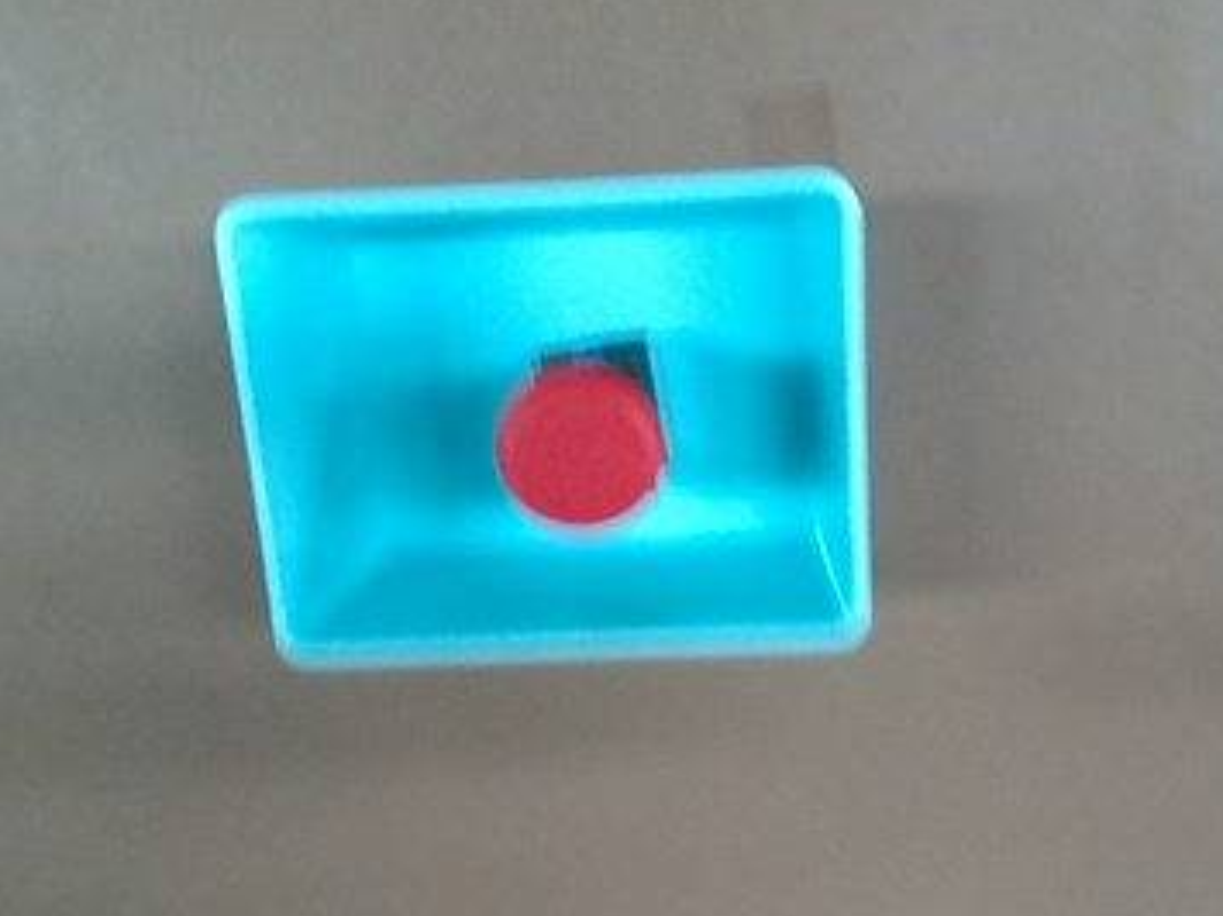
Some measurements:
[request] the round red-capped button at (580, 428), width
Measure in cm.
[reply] 3.8 centimeters
